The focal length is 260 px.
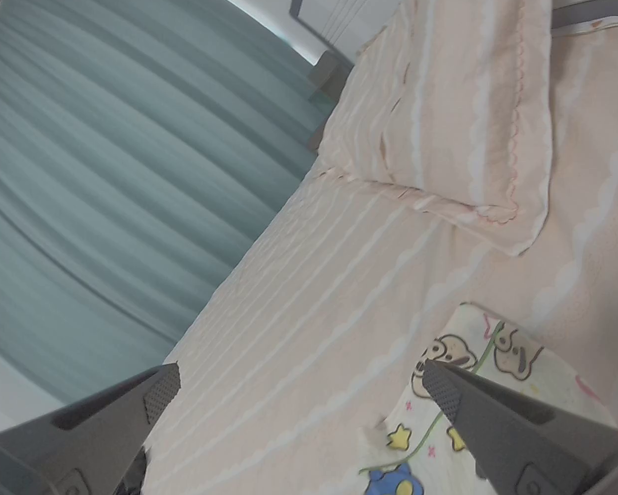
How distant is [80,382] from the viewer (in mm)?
1468

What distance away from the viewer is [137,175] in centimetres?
113.5

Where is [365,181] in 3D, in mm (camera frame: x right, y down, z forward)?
(110, -127, 482)

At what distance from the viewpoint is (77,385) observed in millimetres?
1473

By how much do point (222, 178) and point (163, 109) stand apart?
471 mm

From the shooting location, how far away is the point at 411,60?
0.284m

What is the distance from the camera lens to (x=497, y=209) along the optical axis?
7.99 inches

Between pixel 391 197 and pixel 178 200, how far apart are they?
1180mm

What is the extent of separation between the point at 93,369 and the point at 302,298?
2.084 metres

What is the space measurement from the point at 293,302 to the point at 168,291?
4.096 feet

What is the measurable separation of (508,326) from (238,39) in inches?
58.50

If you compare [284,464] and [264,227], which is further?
[264,227]

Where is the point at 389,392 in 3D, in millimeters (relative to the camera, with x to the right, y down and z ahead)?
(69, 122, 196)

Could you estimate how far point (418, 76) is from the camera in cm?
25.4

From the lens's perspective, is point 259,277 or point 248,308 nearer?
point 248,308

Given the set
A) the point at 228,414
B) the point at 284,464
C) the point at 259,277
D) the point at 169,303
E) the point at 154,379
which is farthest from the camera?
the point at 169,303

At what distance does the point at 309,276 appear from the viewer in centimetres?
45.3

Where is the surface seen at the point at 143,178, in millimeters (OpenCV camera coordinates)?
(-853, -354, 1148)

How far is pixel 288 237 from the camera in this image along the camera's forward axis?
703mm

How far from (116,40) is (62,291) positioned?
5.022 feet

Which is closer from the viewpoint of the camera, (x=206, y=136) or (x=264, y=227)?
(x=206, y=136)

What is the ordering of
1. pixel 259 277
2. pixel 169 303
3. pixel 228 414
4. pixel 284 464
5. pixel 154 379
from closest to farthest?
1. pixel 154 379
2. pixel 284 464
3. pixel 228 414
4. pixel 259 277
5. pixel 169 303

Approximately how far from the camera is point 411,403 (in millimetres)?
164
